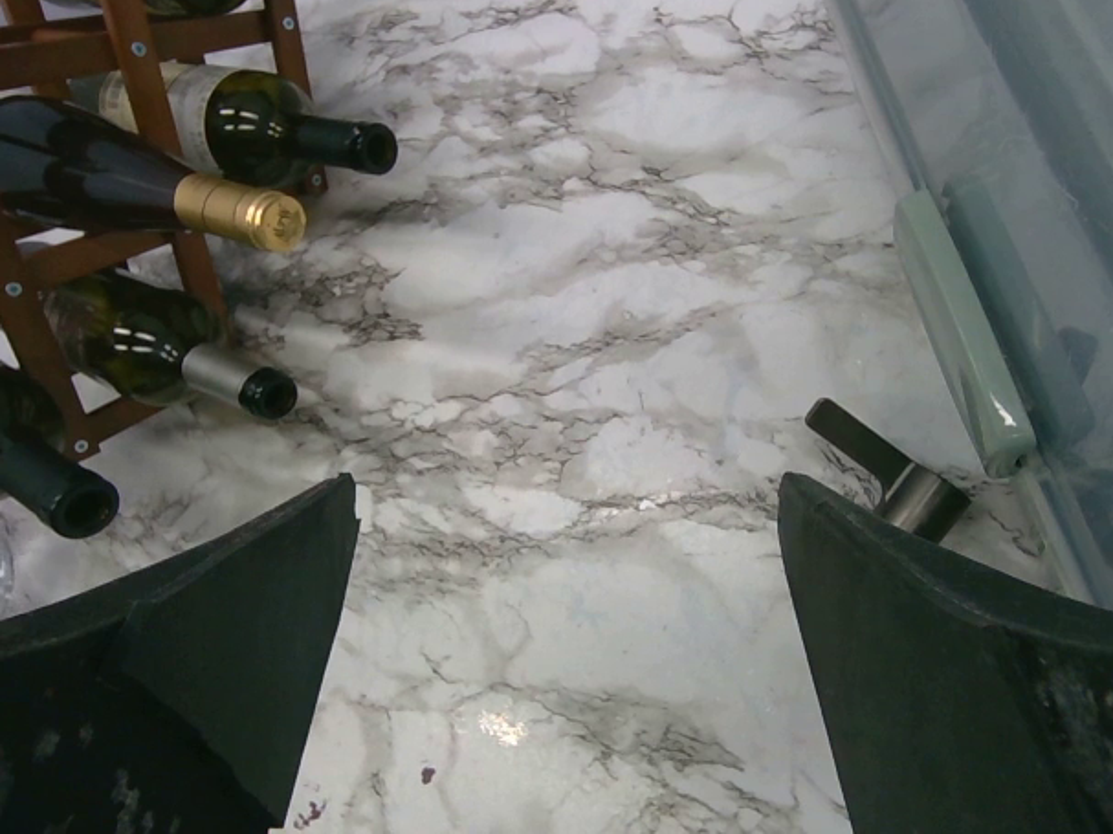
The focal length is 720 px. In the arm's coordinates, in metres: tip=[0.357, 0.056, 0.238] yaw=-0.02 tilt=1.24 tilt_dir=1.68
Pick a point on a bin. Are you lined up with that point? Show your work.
Bin: at (1027, 175)
Going straight down, the gripper lands at: (762, 586)
Gap right in the picture ≈ 0.106 m
Gap up in the picture ≈ 0.078 m
Picture right, in the arm's axes = (cos(yaw), sin(yaw)) = (cos(-0.02), sin(-0.02)) = (1.000, -0.020)
Picture up, in the arm's axes = (-sin(yaw), cos(yaw)) = (0.020, 1.000)
Move = gap right * picture right + gap up * picture up = 0.106 * (1.000, -0.020) + 0.078 * (0.020, 1.000) = (0.108, 0.076) m
Goal = tip + move = (0.357, 0.056) + (0.108, 0.076) = (0.465, 0.132) m
Length of the move = sqrt(0.108^2 + 0.076^2) = 0.132 m
Lined up (within 0.02 m)? 0.132 >= 0.02, so no
